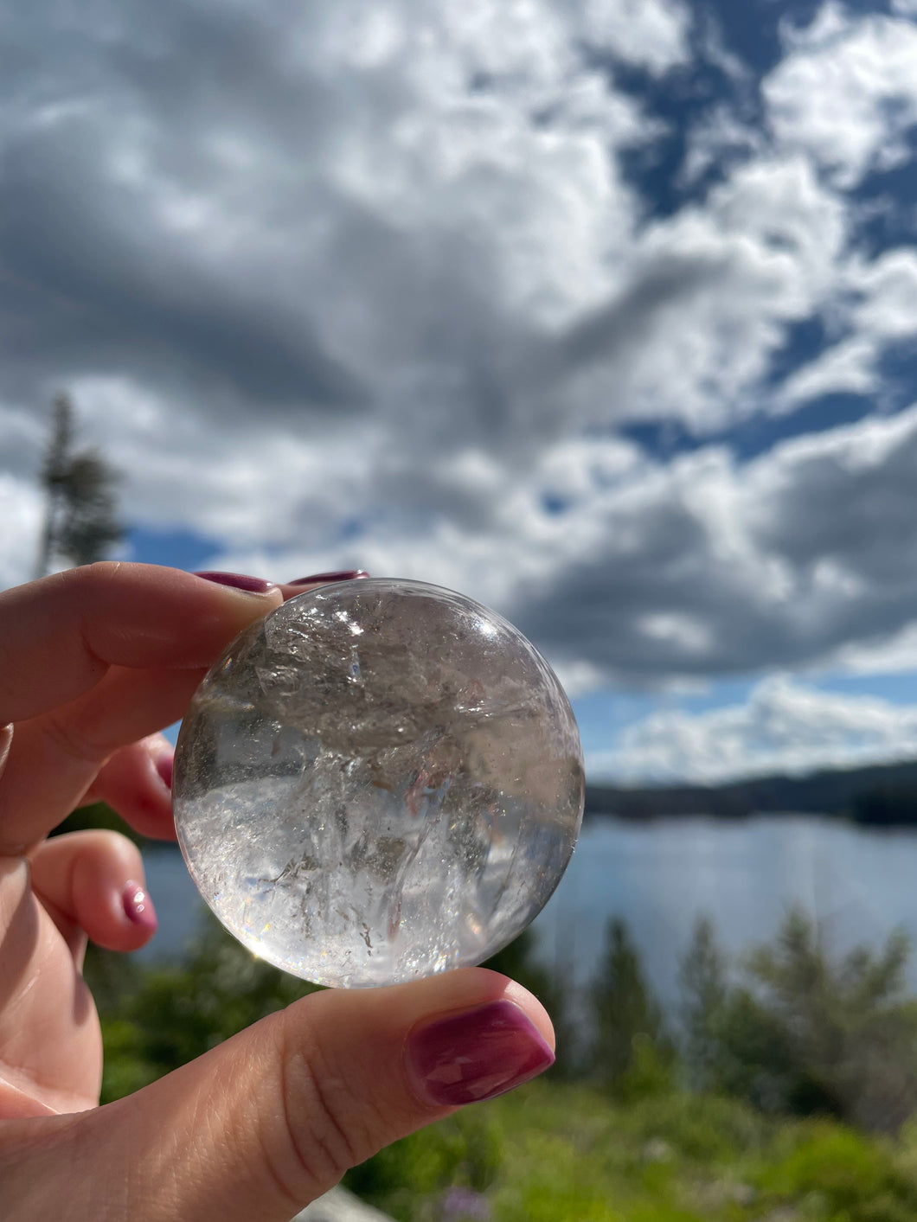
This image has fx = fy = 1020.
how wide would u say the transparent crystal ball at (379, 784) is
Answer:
Around 0.049 metres.
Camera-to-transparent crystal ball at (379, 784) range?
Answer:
Around 0.116 metres.
